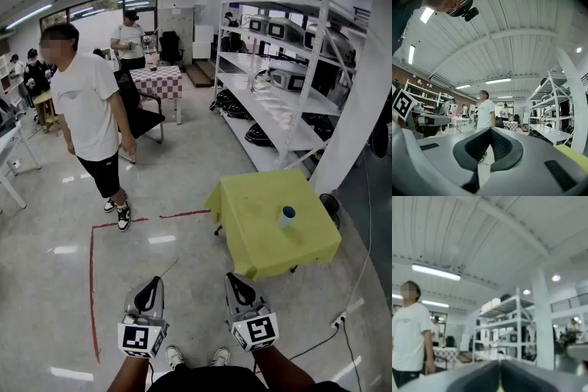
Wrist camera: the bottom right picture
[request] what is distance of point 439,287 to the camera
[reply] ~11.0 feet.
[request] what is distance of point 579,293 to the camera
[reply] ~15.5 feet.
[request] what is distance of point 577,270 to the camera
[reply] ~15.6 feet.
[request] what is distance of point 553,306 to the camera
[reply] ~19.8 feet.
